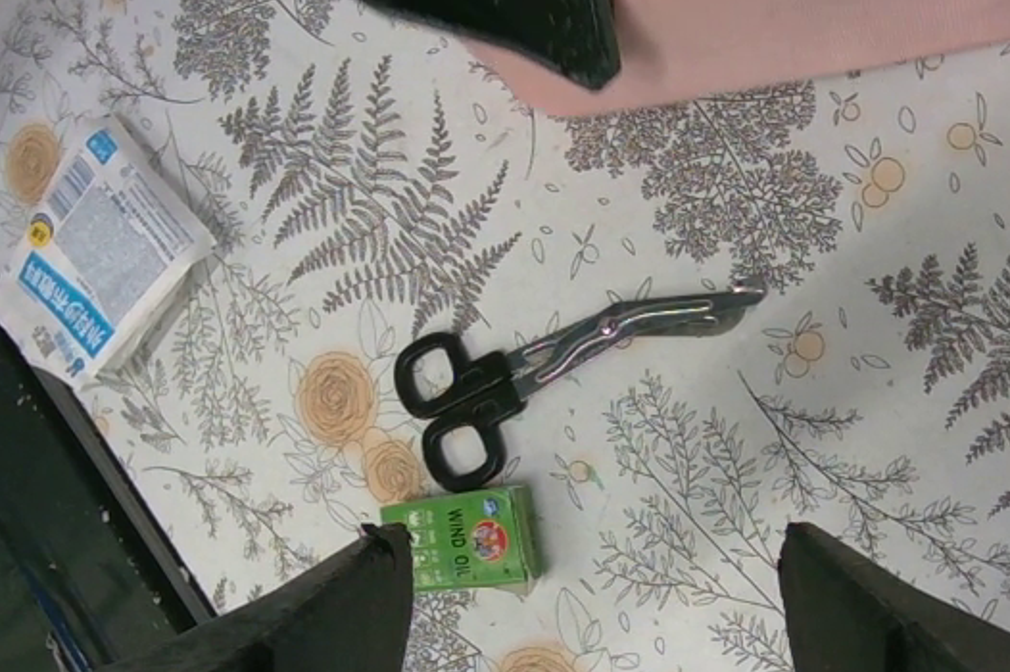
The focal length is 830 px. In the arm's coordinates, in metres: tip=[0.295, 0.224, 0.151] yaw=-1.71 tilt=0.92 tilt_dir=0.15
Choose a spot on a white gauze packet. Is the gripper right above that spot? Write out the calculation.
White gauze packet: at (114, 246)
Spot straight below the gripper: (750, 489)
Gap right in the image ≈ -0.276 m
Gap up in the image ≈ 0.102 m
Image right, in the arm's axes = (cos(yaw), sin(yaw)) = (cos(-1.71), sin(-1.71)) = (-0.139, -0.990)
Image up, in the arm's axes = (-sin(yaw), cos(yaw)) = (0.990, -0.139)
Move = gap right × image right + gap up × image up = -0.276 × (-0.139, -0.990) + 0.102 × (0.990, -0.139) = (0.139, 0.259) m
Goal = tip + move = (0.295, 0.224) + (0.139, 0.259) = (0.434, 0.483) m
Distance to move = √(0.139² + 0.259²) = 0.294 m
Lined up (within 0.02 m)? 0.294 ≥ 0.02, so no
